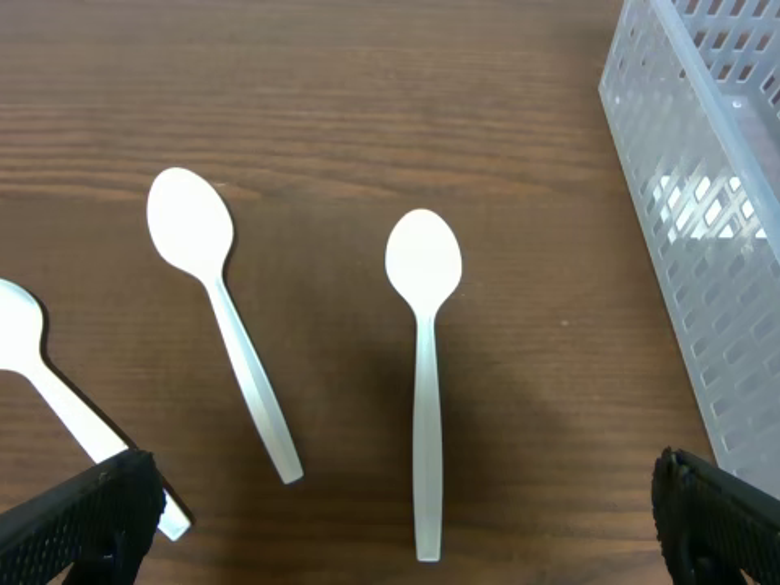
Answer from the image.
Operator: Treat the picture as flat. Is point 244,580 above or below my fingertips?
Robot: below
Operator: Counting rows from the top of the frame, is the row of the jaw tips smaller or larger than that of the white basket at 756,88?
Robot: larger
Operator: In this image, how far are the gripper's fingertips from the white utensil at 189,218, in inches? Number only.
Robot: 8.3
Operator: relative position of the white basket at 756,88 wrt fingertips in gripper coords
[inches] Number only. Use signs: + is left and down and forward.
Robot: -9.1, -1.7, +11.6
